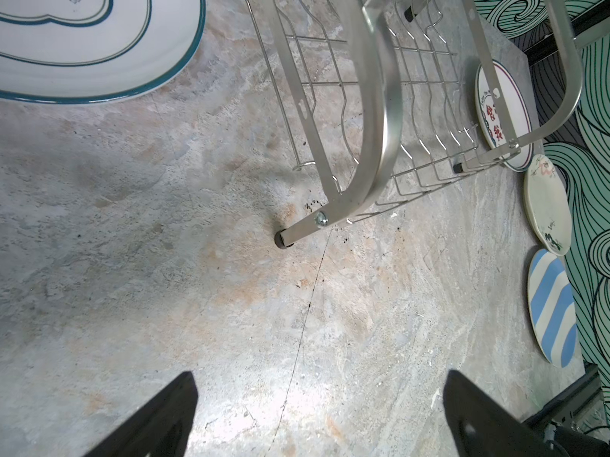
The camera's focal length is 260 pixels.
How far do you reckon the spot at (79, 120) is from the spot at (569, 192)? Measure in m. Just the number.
0.886
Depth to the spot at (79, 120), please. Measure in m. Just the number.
0.178
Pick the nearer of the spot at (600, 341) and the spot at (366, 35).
spot at (366, 35)
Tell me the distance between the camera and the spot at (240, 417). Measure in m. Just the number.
0.190
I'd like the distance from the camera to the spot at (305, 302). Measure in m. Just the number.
0.229
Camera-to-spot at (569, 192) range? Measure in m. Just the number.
0.585
